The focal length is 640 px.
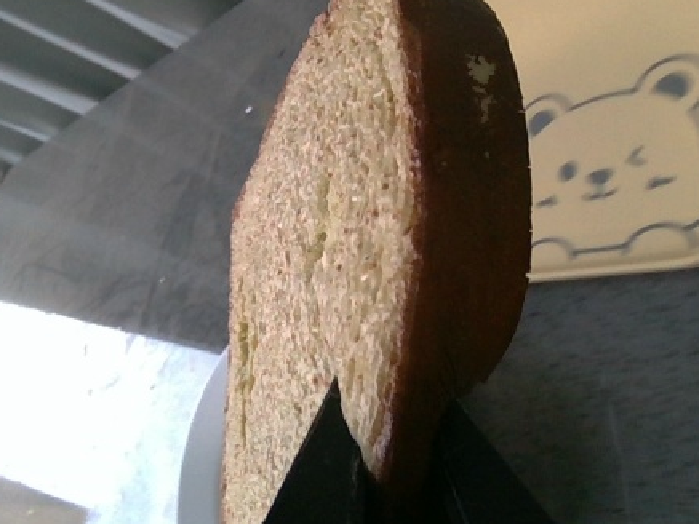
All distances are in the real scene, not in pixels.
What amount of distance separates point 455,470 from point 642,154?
24.1 cm

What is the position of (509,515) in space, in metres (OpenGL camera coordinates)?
(0.017, -0.027, -0.069)

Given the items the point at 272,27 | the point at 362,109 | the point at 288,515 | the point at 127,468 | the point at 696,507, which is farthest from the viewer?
the point at 272,27

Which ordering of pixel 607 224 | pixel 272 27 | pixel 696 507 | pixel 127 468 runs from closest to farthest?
pixel 696 507, pixel 607 224, pixel 127 468, pixel 272 27

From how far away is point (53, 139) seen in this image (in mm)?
997

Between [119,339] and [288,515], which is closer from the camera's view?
[288,515]

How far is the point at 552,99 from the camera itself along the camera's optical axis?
0.32 metres

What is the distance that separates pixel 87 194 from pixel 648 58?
27.26 inches

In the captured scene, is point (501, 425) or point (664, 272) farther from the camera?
point (501, 425)

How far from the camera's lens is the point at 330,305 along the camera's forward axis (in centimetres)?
10.1

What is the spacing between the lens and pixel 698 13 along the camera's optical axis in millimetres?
276

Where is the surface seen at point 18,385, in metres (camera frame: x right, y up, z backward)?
(-0.397, -0.149, -0.755)

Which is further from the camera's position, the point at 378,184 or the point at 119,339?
the point at 119,339

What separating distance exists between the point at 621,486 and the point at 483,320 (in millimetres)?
200

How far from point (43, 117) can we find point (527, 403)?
91.6 centimetres

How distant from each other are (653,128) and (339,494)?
25.7 centimetres

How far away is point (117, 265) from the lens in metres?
0.66

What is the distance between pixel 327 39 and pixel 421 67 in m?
0.05

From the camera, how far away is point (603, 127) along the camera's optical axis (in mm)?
292

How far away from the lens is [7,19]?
72.5 centimetres

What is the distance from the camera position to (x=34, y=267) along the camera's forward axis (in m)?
0.85

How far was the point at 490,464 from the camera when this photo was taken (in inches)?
3.03

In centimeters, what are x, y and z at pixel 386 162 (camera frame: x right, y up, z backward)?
(0.5, 1.3, -8.4)
